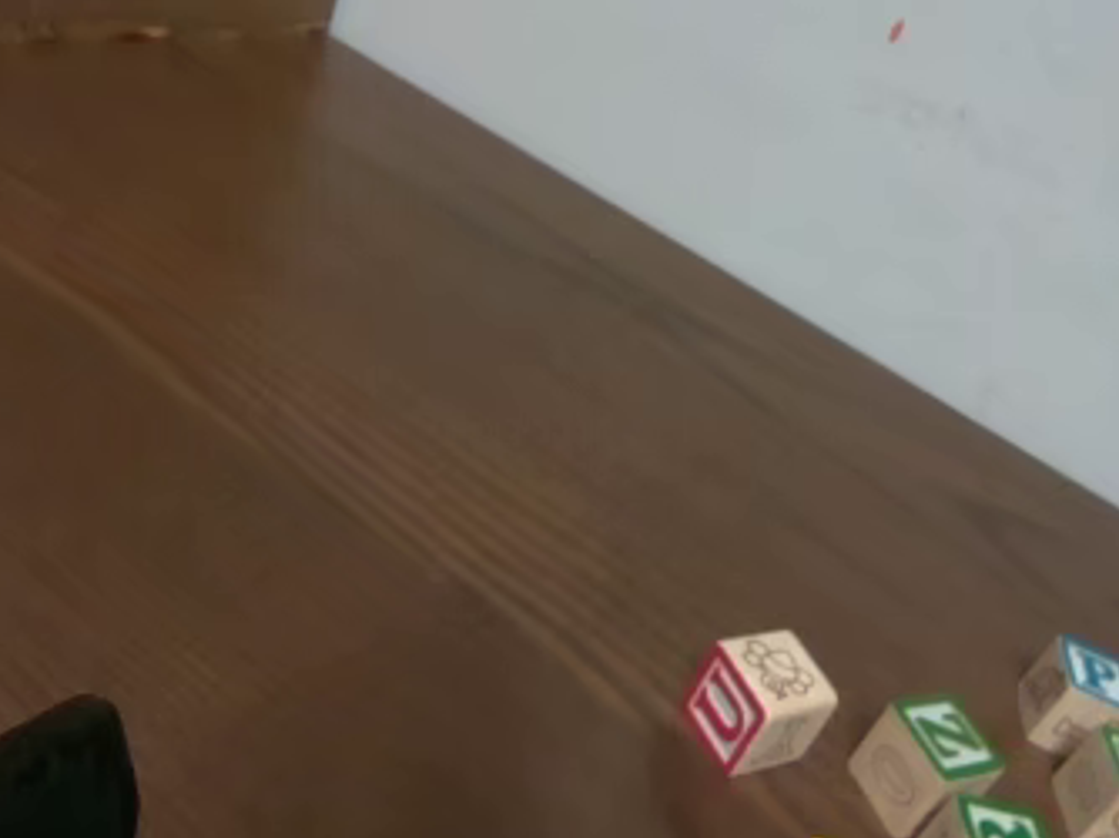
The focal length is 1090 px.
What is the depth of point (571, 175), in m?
0.684
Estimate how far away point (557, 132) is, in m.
0.679
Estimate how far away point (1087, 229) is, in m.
0.567
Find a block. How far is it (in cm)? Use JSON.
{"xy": [758, 698], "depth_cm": 31.7}
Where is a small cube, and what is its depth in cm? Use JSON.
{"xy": [923, 762], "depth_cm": 32.7}
